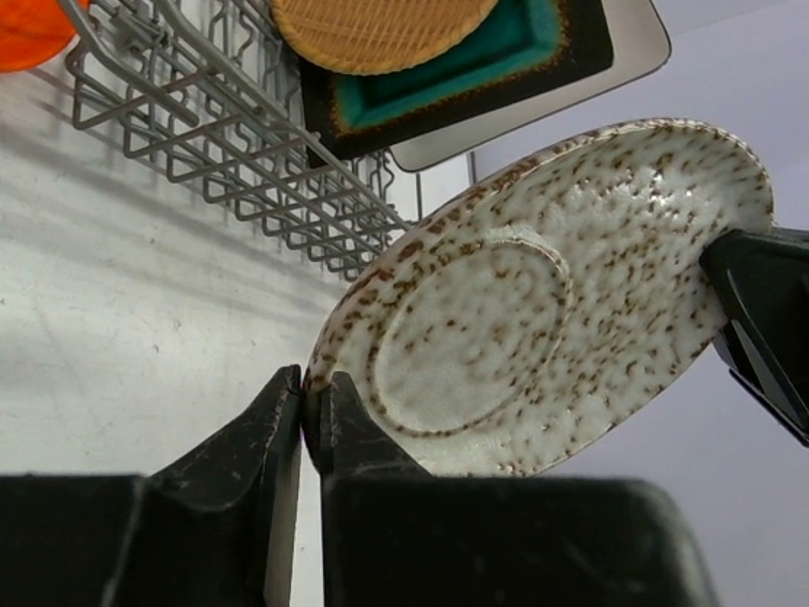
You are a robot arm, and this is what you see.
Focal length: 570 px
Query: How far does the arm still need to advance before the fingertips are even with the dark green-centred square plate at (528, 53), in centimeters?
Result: ~27.8 cm
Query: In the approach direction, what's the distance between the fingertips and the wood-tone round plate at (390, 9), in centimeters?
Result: ~34.0 cm
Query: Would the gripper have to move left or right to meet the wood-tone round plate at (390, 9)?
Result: right
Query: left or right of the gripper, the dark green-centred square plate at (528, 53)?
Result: right
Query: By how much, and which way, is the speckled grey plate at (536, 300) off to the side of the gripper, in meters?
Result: right 0.064 m
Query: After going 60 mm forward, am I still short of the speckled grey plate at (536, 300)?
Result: no
